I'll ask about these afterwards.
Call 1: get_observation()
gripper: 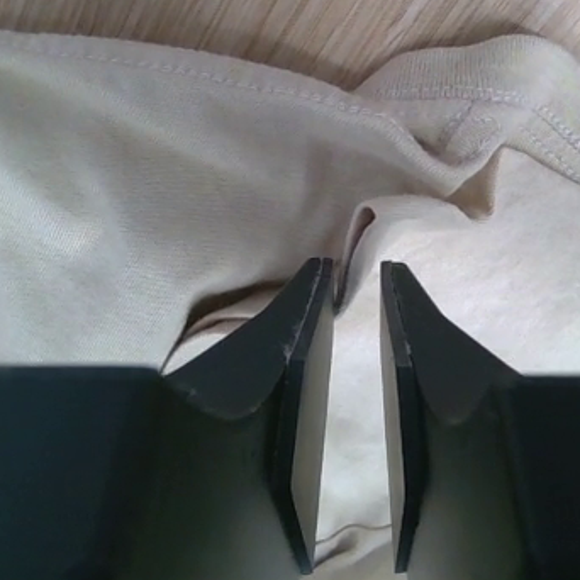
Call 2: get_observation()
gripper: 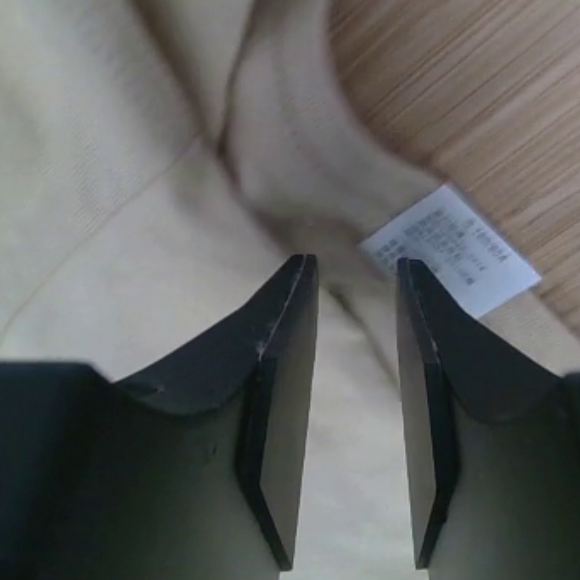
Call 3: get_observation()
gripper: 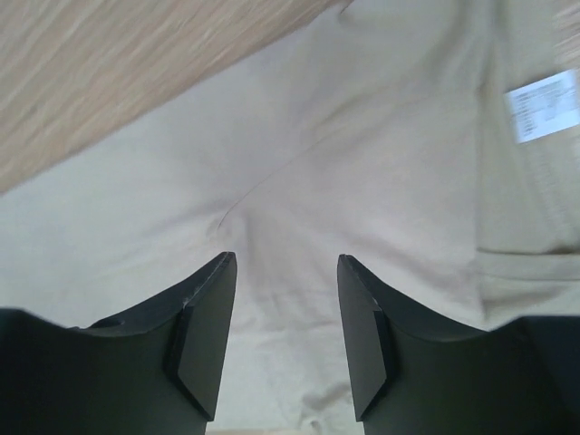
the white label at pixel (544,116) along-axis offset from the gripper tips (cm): 9.5
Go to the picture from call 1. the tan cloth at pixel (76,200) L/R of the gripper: left
